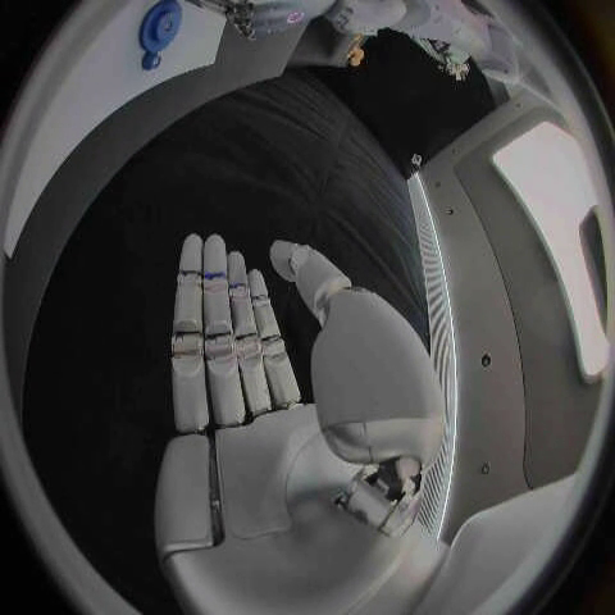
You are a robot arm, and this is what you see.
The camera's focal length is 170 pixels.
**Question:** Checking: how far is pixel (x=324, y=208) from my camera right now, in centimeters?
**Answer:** 85.4 centimeters

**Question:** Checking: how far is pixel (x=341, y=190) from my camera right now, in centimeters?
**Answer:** 97.6 centimeters

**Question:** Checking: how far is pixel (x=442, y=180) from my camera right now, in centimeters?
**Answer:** 188.2 centimeters

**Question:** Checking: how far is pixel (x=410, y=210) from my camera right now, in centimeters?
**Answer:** 192.7 centimeters

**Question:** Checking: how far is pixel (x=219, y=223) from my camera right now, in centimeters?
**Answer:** 52.7 centimeters

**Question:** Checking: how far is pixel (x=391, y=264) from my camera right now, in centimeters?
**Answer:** 122.9 centimeters

